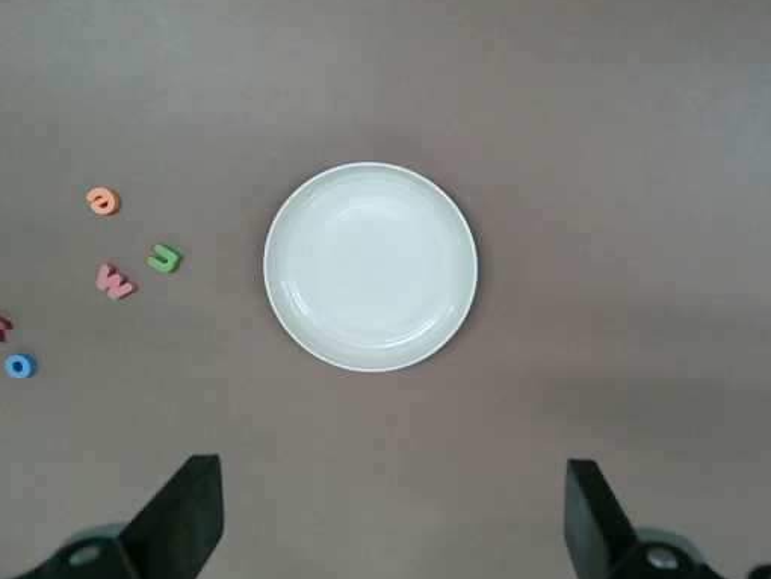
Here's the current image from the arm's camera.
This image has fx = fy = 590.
**Question:** What would you say the width of the beige plate at (371, 268) is?
**Answer:** About 0.200 m

